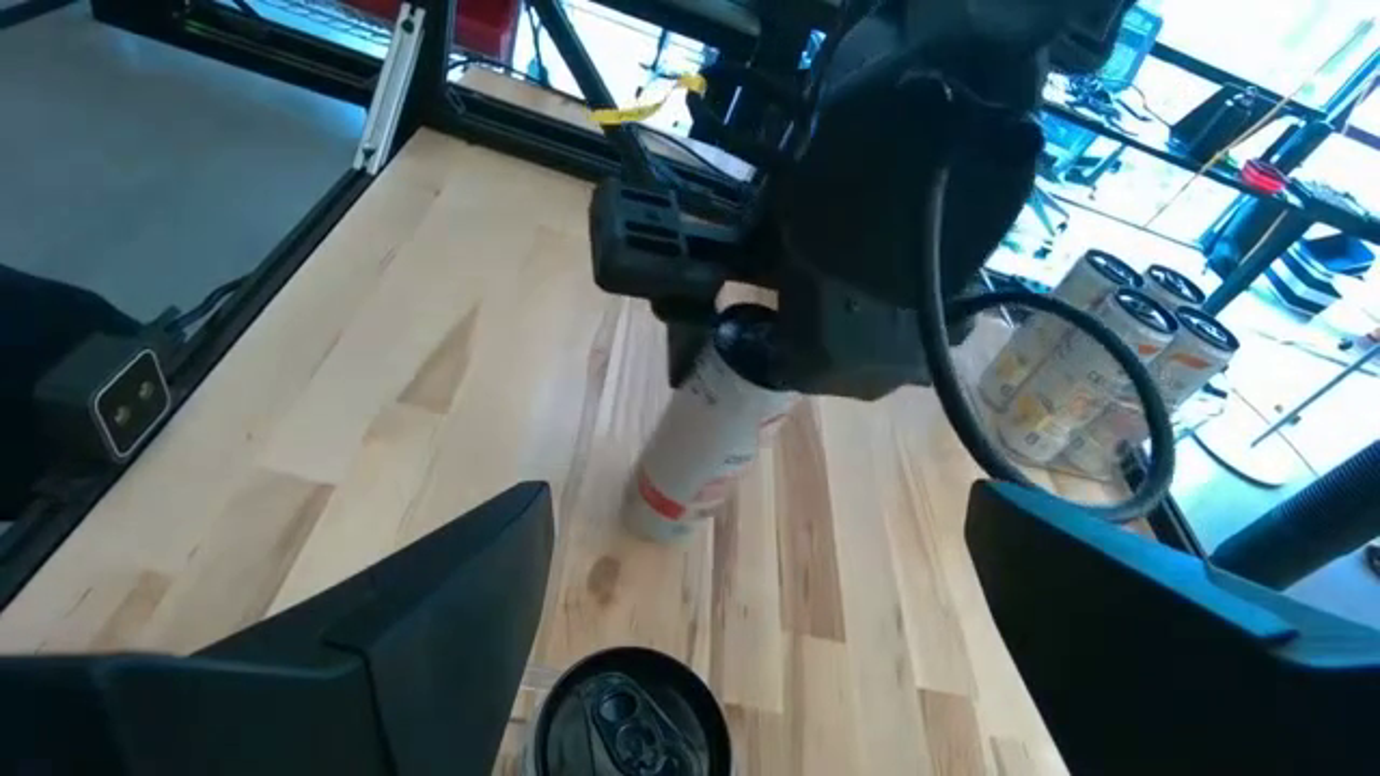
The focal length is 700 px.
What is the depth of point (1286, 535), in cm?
152.7
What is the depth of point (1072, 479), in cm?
63.3
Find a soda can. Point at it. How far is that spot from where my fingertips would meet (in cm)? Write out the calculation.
Where the fingertips would meet: pixel (772, 510), depth ≈ 10.9 cm
Soda can: pixel (725, 412), depth ≈ 33.9 cm
Ahead = object depth - fingertip depth = 33.9 - 10.9 = 23.0 cm
Right of the fingertips ≈ 0.0 cm
Down from the fingertips ≈ -0.8 cm
Straight-line distance = √(ahead² + right² + down²) = √(23.0² + 0.0² + (-0.8)²) = 23.0 cm
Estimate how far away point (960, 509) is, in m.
0.55
